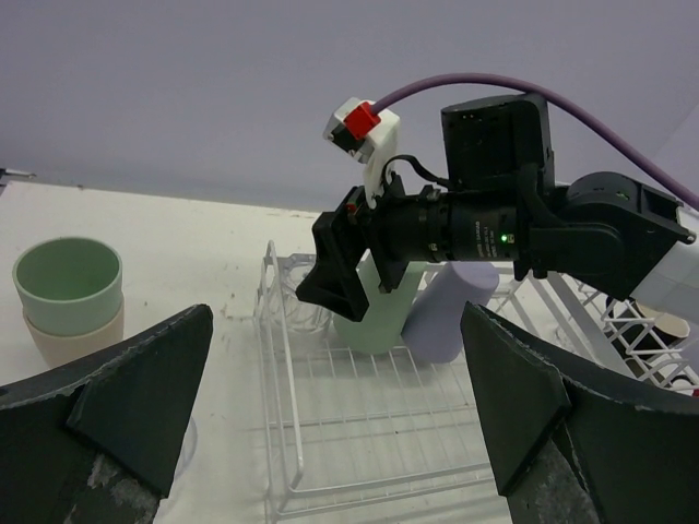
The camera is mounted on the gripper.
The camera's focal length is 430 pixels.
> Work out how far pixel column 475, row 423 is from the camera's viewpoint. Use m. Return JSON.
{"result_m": 0.541}
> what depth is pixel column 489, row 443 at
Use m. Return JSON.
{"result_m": 0.125}
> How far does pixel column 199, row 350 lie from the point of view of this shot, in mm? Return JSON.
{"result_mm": 139}
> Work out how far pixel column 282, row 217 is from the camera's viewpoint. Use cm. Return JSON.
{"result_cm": 72.4}
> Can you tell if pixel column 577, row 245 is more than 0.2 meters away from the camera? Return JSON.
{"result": true}
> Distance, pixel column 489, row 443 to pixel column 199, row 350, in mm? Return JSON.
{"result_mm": 95}
